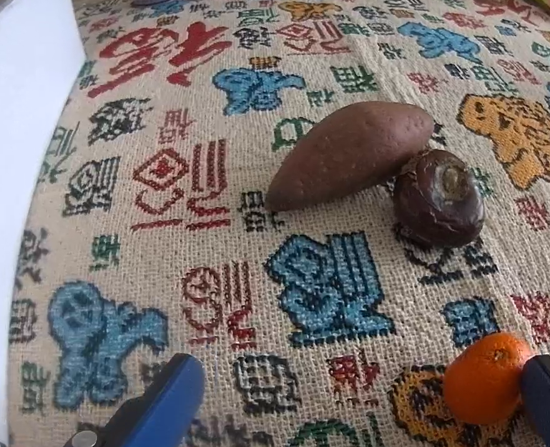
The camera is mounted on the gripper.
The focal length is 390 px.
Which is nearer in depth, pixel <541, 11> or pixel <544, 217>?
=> pixel <544, 217>
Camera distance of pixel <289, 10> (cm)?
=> 33.2
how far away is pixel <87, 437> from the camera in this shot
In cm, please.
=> 7.3
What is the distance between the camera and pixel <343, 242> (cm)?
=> 16.5
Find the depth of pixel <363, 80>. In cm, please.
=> 24.4
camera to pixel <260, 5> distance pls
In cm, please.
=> 34.6
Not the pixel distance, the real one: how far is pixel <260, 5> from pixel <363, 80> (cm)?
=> 17.7
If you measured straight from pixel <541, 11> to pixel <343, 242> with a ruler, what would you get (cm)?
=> 49.3
